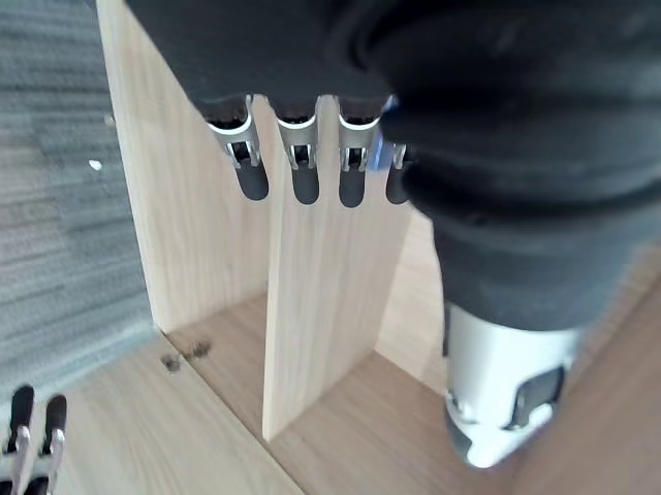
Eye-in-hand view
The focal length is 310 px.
Can you tell how far the spot at pixel x=219, y=400 is from the camera?
(A) 616 mm
(B) 2390 mm
(C) 1214 mm
(D) 4708 mm

(A)

The spot at pixel x=37, y=203 to the spot at pixel x=312, y=86, how far?
(A) 1360 mm
(B) 674 mm

(B)

Depth-wise, the spot at pixel x=577, y=31 or the spot at pixel x=37, y=203: which comes first?
(A) the spot at pixel x=577, y=31
(B) the spot at pixel x=37, y=203

(A)

i need the depth for the spot at pixel x=312, y=86
(A) 74 mm
(B) 132 mm
(C) 235 mm
(D) 418 mm

(A)

